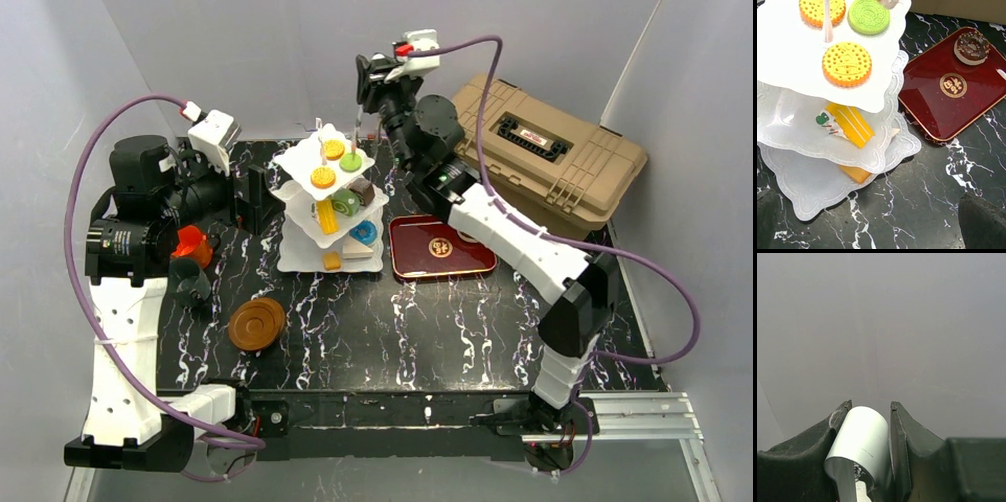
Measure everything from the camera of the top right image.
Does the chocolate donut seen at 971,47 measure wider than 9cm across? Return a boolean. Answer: false
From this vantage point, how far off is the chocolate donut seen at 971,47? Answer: roughly 0.607m
